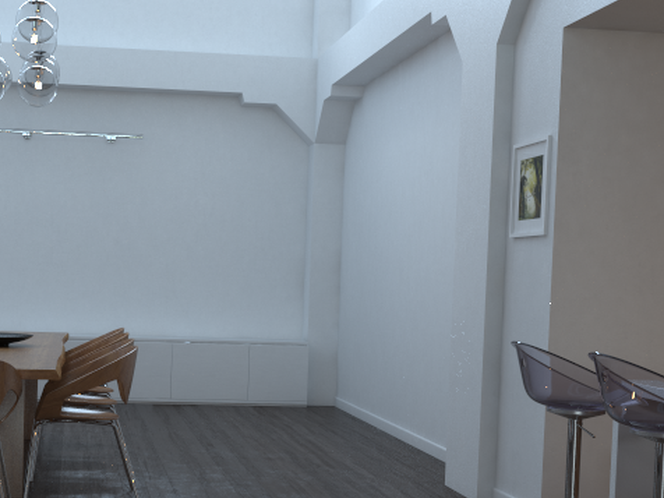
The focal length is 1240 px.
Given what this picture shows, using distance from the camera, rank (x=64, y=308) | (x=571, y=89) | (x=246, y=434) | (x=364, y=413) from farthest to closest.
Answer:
(x=64, y=308), (x=364, y=413), (x=246, y=434), (x=571, y=89)

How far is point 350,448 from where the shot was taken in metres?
9.01

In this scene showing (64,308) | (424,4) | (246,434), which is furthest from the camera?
(64,308)

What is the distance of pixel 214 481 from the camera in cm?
725

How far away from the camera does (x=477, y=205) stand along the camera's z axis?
7187 mm

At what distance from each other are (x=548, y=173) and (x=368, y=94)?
16.4 ft

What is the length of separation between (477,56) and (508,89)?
400mm

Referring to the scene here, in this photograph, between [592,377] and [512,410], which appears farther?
[512,410]

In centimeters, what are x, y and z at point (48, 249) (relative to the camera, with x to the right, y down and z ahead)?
(-275, -1, 1185)

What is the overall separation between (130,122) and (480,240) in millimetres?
5789

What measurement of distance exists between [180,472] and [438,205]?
9.14 feet

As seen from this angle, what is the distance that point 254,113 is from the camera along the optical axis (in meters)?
12.3

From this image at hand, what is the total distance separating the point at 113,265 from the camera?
39.3ft

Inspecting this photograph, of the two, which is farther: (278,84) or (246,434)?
(278,84)

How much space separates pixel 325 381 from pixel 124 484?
5196 mm

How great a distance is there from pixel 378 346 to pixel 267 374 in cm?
168

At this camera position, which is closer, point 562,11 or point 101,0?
point 562,11

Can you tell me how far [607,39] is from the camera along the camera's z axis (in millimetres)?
6399

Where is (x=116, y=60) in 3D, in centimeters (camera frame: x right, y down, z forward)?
(-204, -178, 1172)

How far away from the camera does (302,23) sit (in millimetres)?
12403

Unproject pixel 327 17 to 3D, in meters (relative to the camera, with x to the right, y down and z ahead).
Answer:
(-0.06, -2.21, 12.15)

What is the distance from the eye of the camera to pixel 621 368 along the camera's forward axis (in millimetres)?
3861

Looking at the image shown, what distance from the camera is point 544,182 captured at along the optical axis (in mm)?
6431
